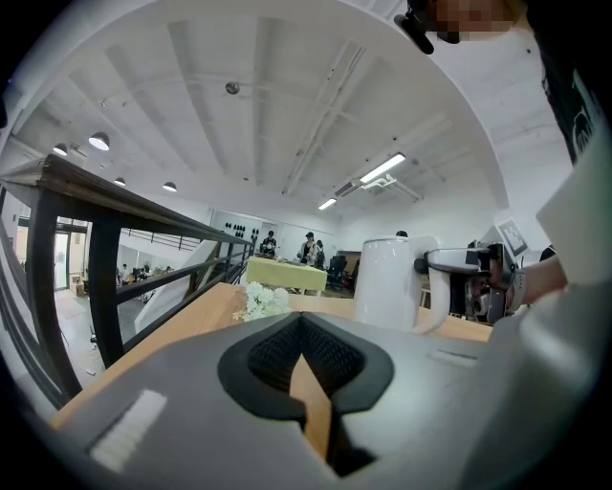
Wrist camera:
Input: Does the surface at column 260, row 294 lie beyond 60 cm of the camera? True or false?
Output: False
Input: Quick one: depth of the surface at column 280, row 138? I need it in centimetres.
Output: Estimated at 324.8 cm.
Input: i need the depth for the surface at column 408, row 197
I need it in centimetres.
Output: It's about 319.2 cm away.
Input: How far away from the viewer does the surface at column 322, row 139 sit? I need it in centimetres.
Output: The camera is 293.6 cm from the surface at column 322, row 139.
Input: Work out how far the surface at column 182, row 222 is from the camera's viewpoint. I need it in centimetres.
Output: That's 46.7 cm.
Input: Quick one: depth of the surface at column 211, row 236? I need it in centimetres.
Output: It's roughly 86.6 cm from the lens.
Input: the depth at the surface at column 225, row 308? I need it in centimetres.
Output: The depth is 41.5 cm.
